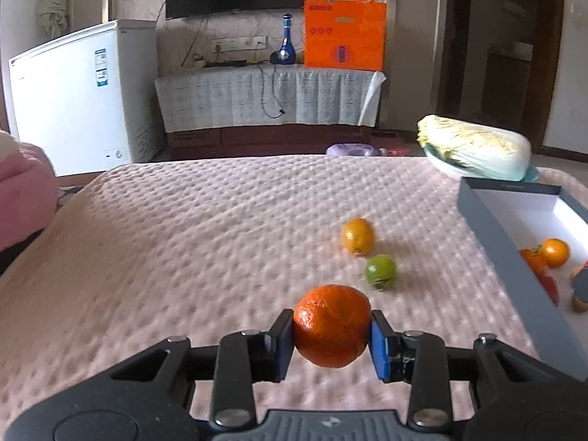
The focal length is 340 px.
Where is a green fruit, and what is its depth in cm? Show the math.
Pixel: (381, 267)
Endpoints: (380, 254), (380, 290)
Span in pixels = 290 - 254 = 36 px
Physical span ≈ 3.1 cm
Distance = focal length × physical span / span in pixels = 340 × 3.1 / 36 = 29.3 cm
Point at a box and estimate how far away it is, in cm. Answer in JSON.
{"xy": [344, 32], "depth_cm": 145.2}
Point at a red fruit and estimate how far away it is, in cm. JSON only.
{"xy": [543, 279], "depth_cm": 24.9}
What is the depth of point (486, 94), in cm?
310.7
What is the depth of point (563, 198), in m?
0.398
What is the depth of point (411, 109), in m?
2.094
